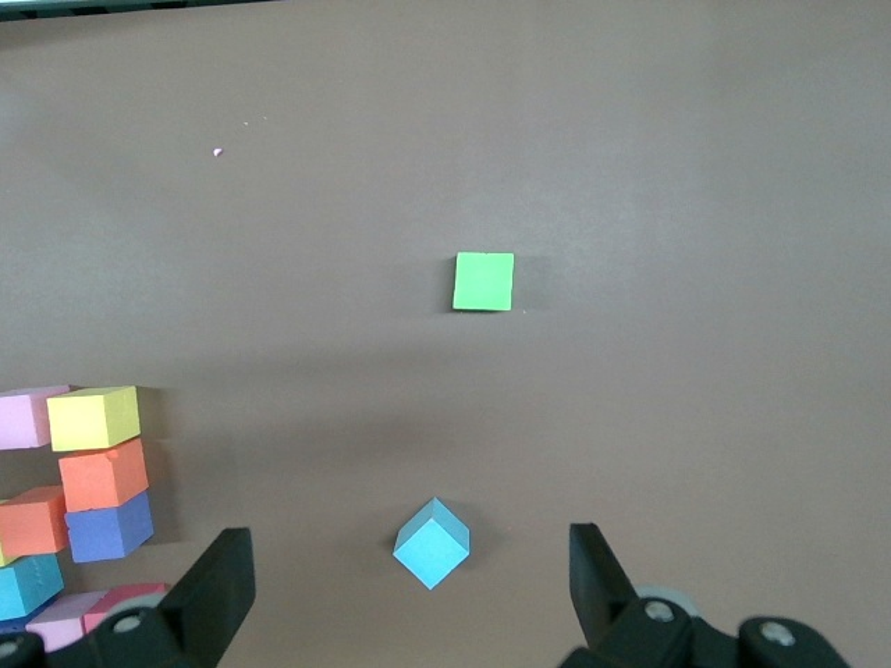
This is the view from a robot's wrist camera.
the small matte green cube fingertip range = 41.2 centimetres.
